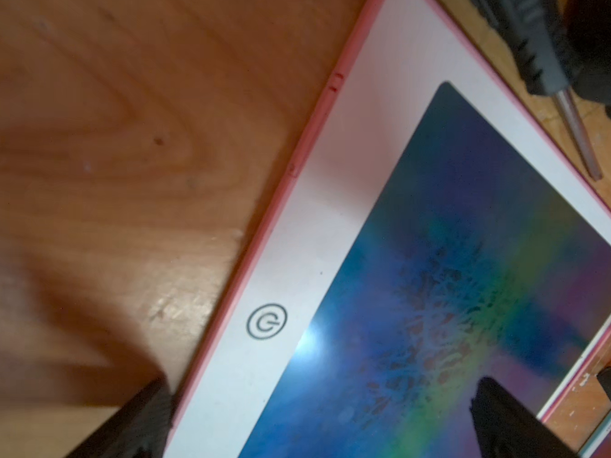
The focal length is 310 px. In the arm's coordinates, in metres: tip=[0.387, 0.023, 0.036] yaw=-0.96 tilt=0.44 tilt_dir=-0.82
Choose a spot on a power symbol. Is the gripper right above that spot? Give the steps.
Power symbol: at (267, 320)
Going straight down, the gripper lands at: (302, 359)
Offset right in the image ≈ -0.011 m
Offset up in the image ≈ 0.020 m
Image right, in the arm's axes = (cos(yaw), sin(yaw)) = (cos(-0.96), sin(-0.96)) = (0.574, -0.819)
Image up, in the arm's axes = (-sin(yaw), cos(yaw)) = (0.819, 0.574)
Move = offset right · image right + offset up · image up = -0.011 · (0.574, -0.819) + 0.020 · (0.819, 0.574) = (0.010, 0.020) m
New position = tip + move = (0.387, 0.023) + (0.010, 0.020) = (0.397, 0.043) m
Length of the move = √(0.010² + 0.020²) = 0.022 m
Lined up (within 0.02 m)? 0.022 ≥ 0.02, so no
